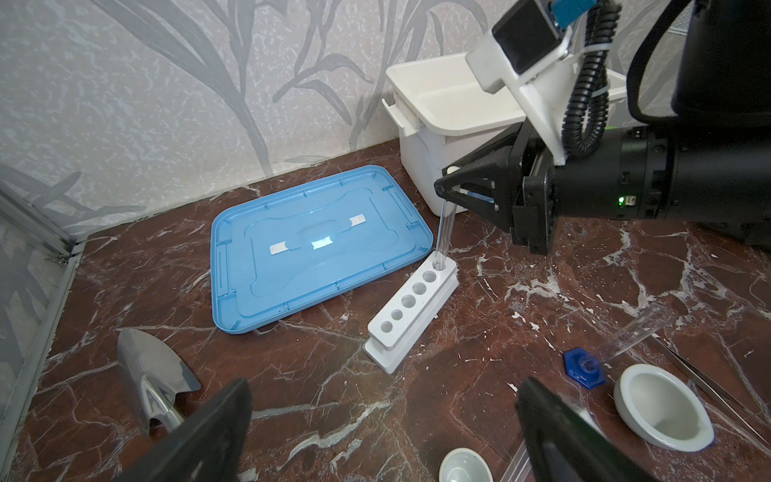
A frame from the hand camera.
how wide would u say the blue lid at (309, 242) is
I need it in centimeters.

Looks like 34.4 cm.

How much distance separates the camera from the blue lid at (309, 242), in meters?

Looks like 0.454 m.

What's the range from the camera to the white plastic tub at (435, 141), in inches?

Estimated at 14.8 in.

